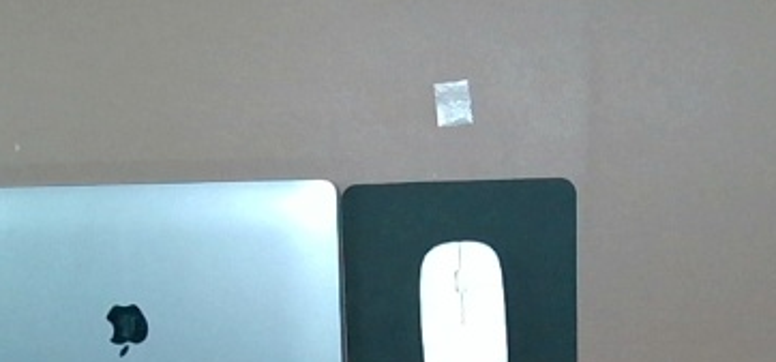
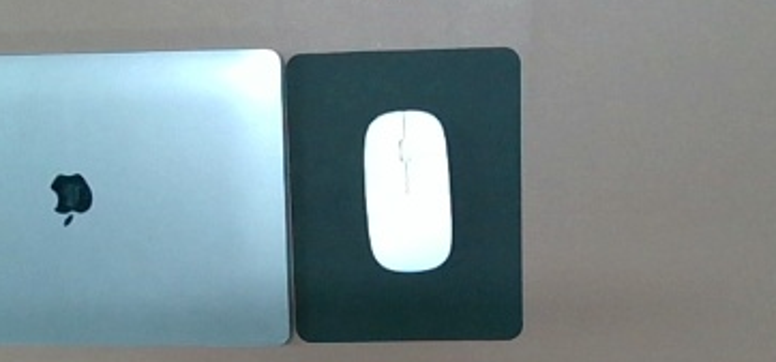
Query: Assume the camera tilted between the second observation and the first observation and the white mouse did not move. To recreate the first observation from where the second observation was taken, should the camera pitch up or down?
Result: up
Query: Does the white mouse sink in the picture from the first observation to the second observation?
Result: no
